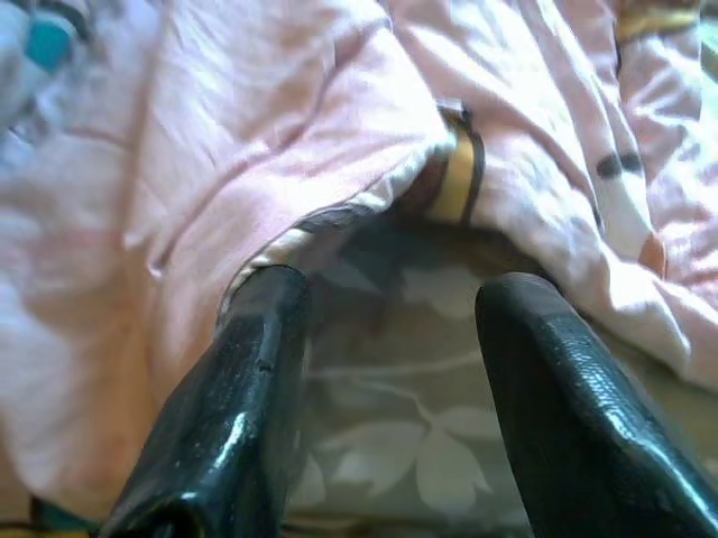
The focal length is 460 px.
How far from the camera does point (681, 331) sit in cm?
18.6

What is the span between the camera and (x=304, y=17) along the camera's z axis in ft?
0.561

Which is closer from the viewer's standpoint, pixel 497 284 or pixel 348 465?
pixel 497 284

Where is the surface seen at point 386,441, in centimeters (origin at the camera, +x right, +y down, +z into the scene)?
(1.1, 7.3, 19.3)

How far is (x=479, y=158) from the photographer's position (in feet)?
0.551

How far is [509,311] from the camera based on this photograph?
84mm

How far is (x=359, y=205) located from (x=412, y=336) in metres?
0.089

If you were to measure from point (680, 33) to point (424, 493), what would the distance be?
283mm

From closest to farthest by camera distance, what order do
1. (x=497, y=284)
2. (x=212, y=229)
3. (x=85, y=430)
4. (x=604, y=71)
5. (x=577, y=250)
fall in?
(x=497, y=284) < (x=212, y=229) < (x=85, y=430) < (x=577, y=250) < (x=604, y=71)

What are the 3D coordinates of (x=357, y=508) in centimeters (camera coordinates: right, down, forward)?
(-0.2, 10.7, 20.2)

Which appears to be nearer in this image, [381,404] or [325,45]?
[325,45]

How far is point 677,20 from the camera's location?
252 mm

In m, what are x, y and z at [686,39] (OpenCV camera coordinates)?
(0.183, -0.130, 0.251)

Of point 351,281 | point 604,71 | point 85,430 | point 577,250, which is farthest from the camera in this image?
point 604,71

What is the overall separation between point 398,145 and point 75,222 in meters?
0.128

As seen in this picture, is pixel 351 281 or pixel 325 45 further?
pixel 351 281

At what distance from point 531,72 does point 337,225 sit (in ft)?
0.442

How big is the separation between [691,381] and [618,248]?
6.3 cm

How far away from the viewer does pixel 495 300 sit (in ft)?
0.306

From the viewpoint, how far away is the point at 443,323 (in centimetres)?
19.2

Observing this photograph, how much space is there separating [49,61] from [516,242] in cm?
23.9

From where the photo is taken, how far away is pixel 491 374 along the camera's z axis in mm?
98

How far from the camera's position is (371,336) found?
0.192 m
